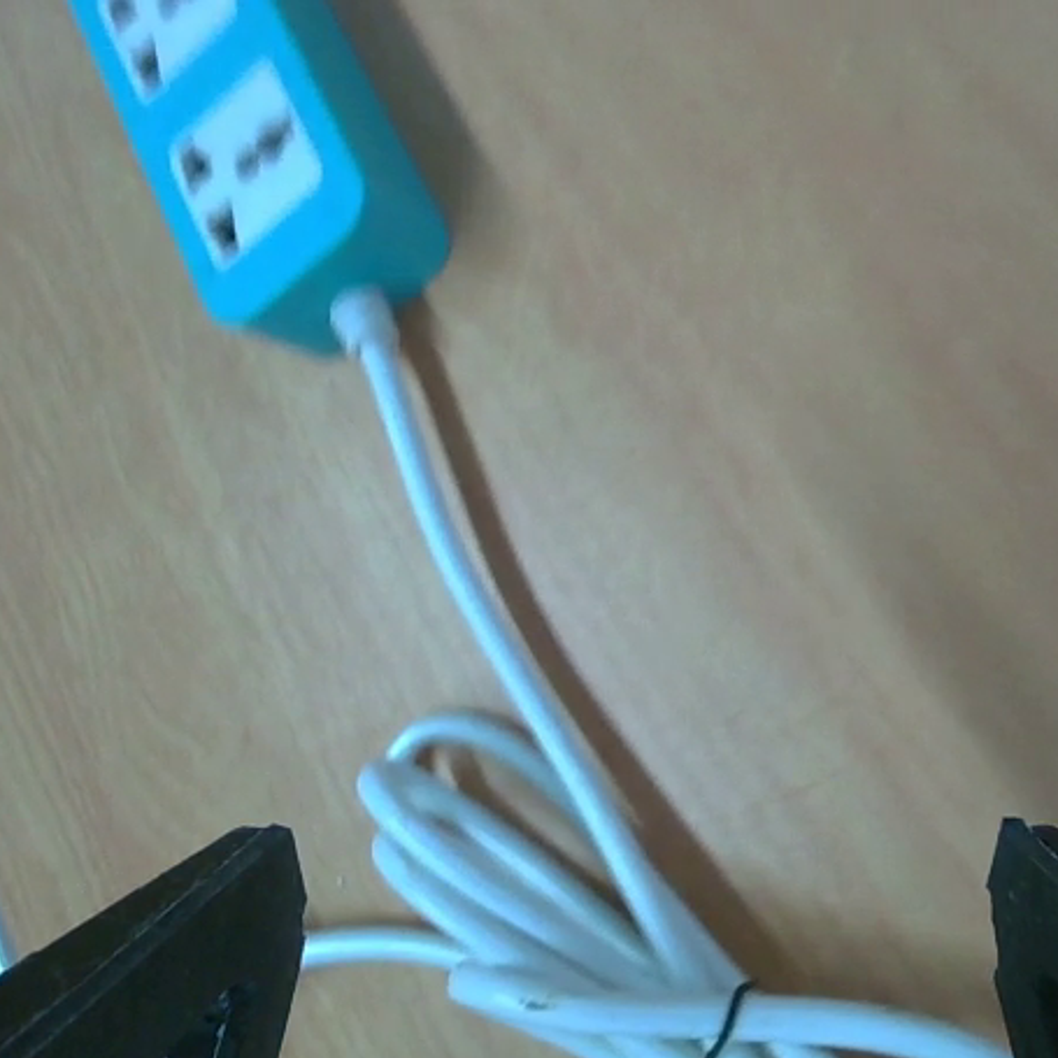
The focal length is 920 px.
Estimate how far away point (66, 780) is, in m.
0.257
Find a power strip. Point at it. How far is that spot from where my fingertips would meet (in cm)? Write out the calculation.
Where the fingertips would meet: at (643, 875), depth ≈ 9.5 cm
Power strip: at (284, 180), depth ≈ 19.5 cm
Forward = object depth - fingertip depth = 19.5 - 9.5 = 10.0 cm
Right of the fingertips ≈ -7.6 cm
Down from the fingertips ≈ -11.4 cm
Total distance = sqrt(forward^2 + right^2 + down^2) = sqrt(10.0^2 + (-7.6)^2 + (-11.4)^2) = 17.0 cm
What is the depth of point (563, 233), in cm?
20.6
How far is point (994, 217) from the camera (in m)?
0.173
